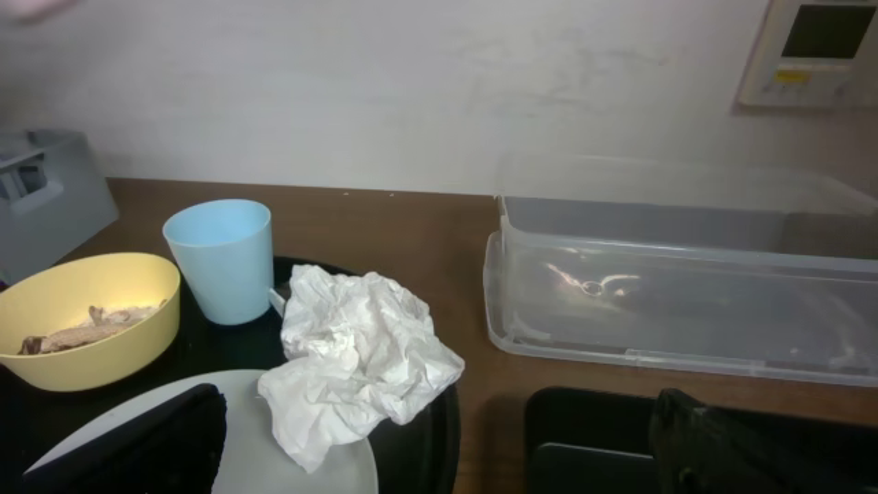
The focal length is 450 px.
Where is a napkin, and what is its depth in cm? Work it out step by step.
Pixel: (371, 368)
Edges: (266, 399), (418, 301)
Apparent size = √((418 − 266)² + (399 − 301)²) = 181 px
Physical size ≈ 11.1 cm
Depth = focal length × physical size ÷ apparent size = 450 × 11.1 ÷ 181 = 27.6 cm
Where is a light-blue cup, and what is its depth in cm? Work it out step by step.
Pixel: (217, 232)
Edges: (216, 201), (221, 324)
Apparent size = √((221 − 216)² + (324 − 201)²) = 123 px
Physical size ≈ 10.2 cm
Depth = focal length × physical size ÷ apparent size = 450 × 10.2 ÷ 123 = 37.3 cm
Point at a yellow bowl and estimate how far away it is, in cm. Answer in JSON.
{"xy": [114, 280], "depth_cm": 36.3}
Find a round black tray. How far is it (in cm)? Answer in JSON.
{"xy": [416, 448], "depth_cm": 26.5}
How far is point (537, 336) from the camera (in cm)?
35.0
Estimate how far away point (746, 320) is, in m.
0.322
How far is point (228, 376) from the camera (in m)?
0.291
